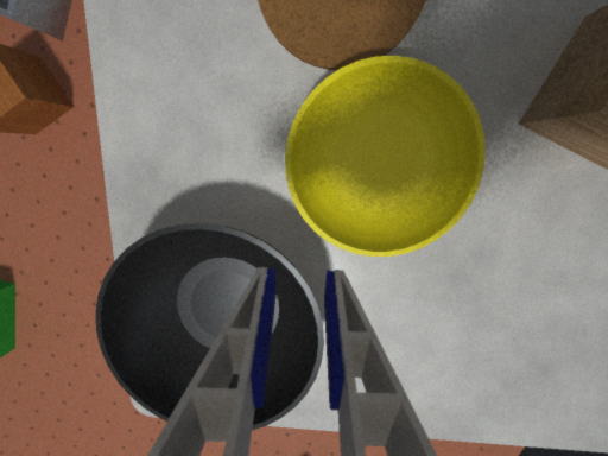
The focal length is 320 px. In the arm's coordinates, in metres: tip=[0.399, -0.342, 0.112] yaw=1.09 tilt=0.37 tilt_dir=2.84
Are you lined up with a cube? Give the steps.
Cube: pixel (27, 93)
Going straight down, the gripper lands at: (312, 226)
Offset right in the picture ≈ -0.146 m
Offset up in the picture ≈ 0.068 m
Picture right, in the arm's axes = (cos(yaw), sin(yaw)) = (cos(1.09), sin(1.09)) = (0.462, 0.887)
Picture up, in the arm's axes = (-sin(yaw), cos(yaw)) = (-0.887, 0.462)
Move = offset right · picture right + offset up · picture up = -0.146 · (0.462, 0.887) + 0.068 · (-0.887, 0.462) = (-0.128, -0.098) m
Goal = tip + move = (0.399, -0.342) + (-0.128, -0.098) = (0.271, -0.440) m
Distance to move = √((-0.128)² + (-0.098)²) = 0.161 m
Lined up (within 0.02 m)? 0.161 ≥ 0.02, so no
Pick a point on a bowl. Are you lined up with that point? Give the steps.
Bowl: pixel (385, 156)
Going straight down, the gripper lands at: (312, 226)
Offset right in the picture ≈ 0.039 m
Offset up in the picture ≈ 0.043 m
Picture right, in the arm's axes = (cos(yaw), sin(yaw)) = (cos(1.09), sin(1.09)) = (0.462, 0.887)
Picture up, in the arm's axes = (-sin(yaw), cos(yaw)) = (-0.887, 0.462)
Move = offset right · picture right + offset up · picture up = 0.039 · (0.462, 0.887) + 0.043 · (-0.887, 0.462) = (-0.020, 0.054) m
Goal = tip + move = (0.399, -0.342) + (-0.020, 0.054) = (0.379, -0.288) m
Distance to move = √((-0.020)² + 0.054²) = 0.058 m
Lined up (within 0.02 m)? 0.058 ≥ 0.02, so no
